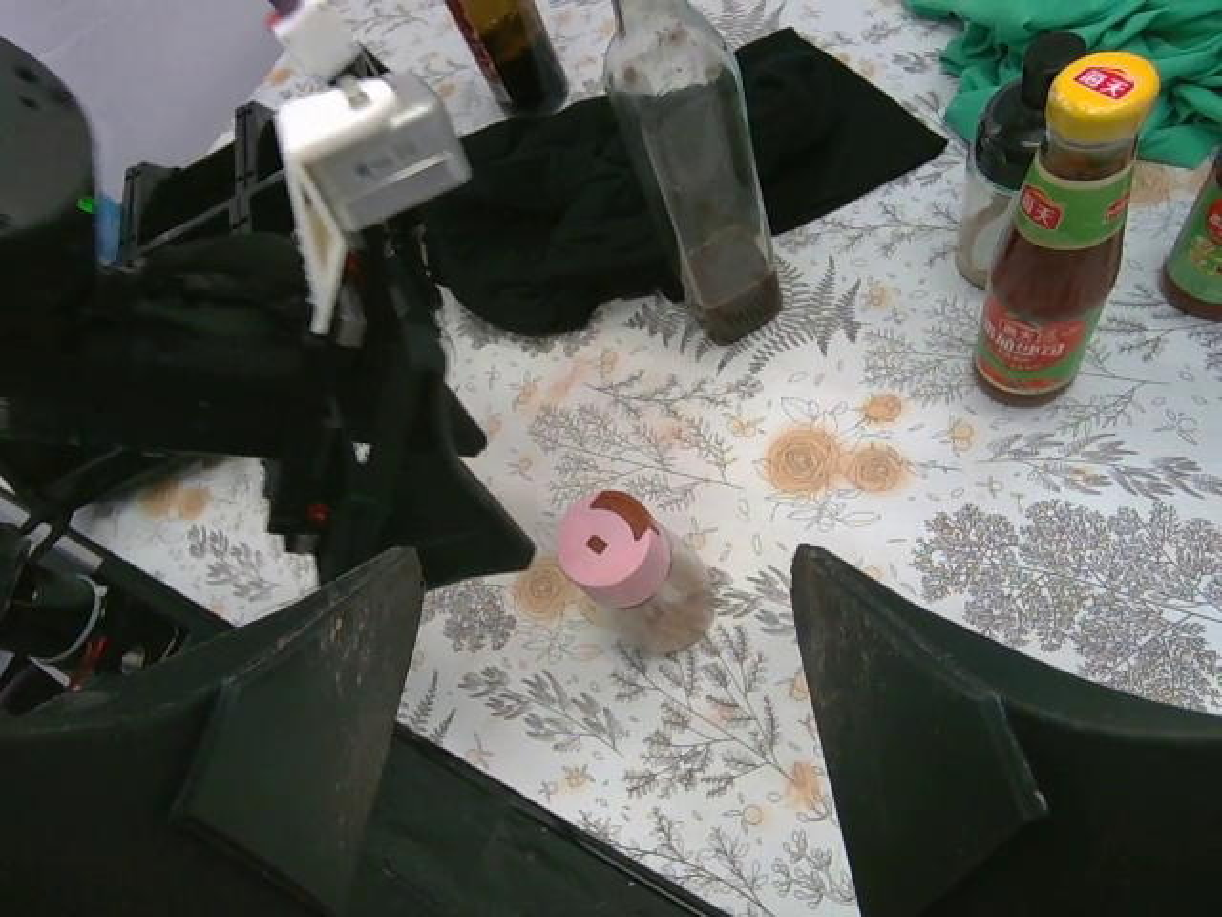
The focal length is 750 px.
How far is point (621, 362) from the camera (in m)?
0.511
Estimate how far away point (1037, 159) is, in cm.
29.2
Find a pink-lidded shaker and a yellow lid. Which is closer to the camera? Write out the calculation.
Pink-lidded shaker: pixel (652, 587), depth ≈ 34.5 cm
Yellow lid: pixel (1100, 100), depth ≈ 25.7 cm
Depths: 25.7 < 34.5
Closer to the camera: yellow lid
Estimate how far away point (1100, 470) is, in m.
0.385
